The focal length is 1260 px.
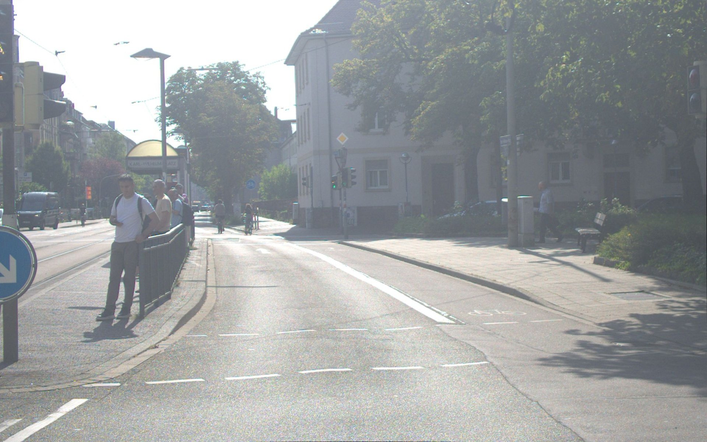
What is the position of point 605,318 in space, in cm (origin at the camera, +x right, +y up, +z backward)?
(337, -134, -1671)

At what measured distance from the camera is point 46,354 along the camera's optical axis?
40.8 ft

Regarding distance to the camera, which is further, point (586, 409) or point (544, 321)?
point (544, 321)

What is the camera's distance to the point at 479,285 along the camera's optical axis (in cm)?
2287

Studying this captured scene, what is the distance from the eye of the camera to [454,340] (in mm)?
13953

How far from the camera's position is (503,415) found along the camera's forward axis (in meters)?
8.97

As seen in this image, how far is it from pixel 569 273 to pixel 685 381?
41.3 ft

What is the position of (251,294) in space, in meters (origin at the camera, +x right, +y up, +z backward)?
(-1.66, -1.28, -21.05)

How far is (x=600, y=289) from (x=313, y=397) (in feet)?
36.6

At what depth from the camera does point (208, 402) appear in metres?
9.65

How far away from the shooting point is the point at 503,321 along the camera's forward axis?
54.3 ft

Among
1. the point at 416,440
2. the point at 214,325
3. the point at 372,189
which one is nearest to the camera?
the point at 416,440

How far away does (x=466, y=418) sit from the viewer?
8.86 metres

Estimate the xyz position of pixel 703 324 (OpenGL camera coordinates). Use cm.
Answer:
(433, -131, -1550)

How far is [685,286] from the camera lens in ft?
65.2

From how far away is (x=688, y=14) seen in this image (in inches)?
789

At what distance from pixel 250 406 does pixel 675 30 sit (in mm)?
14163

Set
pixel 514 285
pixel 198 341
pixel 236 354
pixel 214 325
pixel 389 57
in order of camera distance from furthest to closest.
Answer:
pixel 389 57 → pixel 514 285 → pixel 214 325 → pixel 198 341 → pixel 236 354

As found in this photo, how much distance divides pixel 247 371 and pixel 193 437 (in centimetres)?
325

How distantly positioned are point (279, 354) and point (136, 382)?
2.19 meters

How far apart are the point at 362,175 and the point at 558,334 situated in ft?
129

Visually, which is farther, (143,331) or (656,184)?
(656,184)

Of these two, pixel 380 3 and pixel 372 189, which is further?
pixel 372 189
